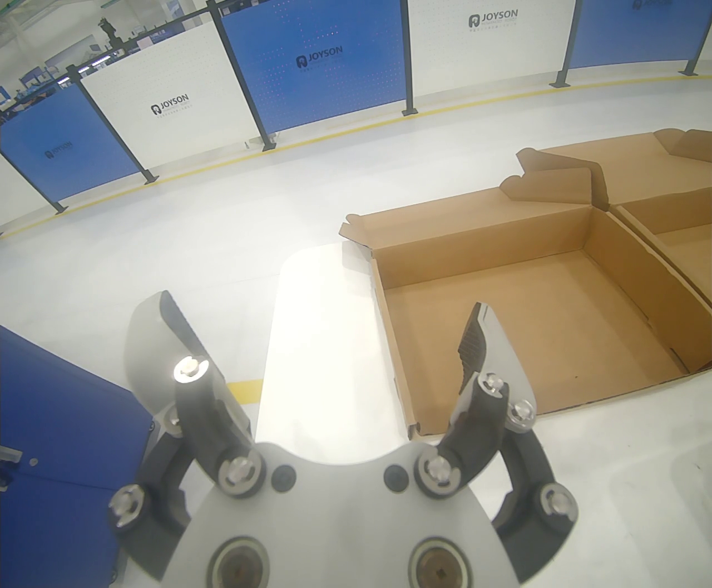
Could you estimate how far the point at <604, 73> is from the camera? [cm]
230.6 cm or so.

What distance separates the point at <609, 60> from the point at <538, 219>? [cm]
They're about 355.1 cm apart.

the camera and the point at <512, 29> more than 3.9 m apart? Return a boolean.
false

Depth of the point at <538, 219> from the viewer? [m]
I'd say 0.355 m.

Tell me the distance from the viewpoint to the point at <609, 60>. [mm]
Roughly 2285 mm from the viewpoint.

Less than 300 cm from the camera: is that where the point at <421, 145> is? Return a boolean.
true

